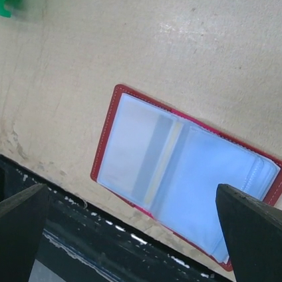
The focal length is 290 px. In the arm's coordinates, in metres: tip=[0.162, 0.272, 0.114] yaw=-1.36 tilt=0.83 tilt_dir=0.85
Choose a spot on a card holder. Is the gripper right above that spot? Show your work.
Card holder: at (173, 169)
Where the gripper would land: (198, 157)
Gap right in the picture ≈ -0.022 m
Gap up in the picture ≈ -0.013 m
Picture right, in the arm's axes = (cos(yaw), sin(yaw)) = (cos(-1.36), sin(-1.36)) = (0.209, -0.978)
Picture up, in the arm's axes = (-sin(yaw), cos(yaw)) = (0.978, 0.209)
Move = gap right * picture right + gap up * picture up = -0.022 * (0.209, -0.978) + (-0.013) * (0.978, 0.209) = (-0.017, 0.019) m
New position = tip + move = (0.162, 0.272) + (-0.017, 0.019) = (0.145, 0.291) m
Length of the move = sqrt((-0.017)^2 + 0.019^2) = 0.025 m
Lined up (within 0.02 m)? 0.025 >= 0.02, so no
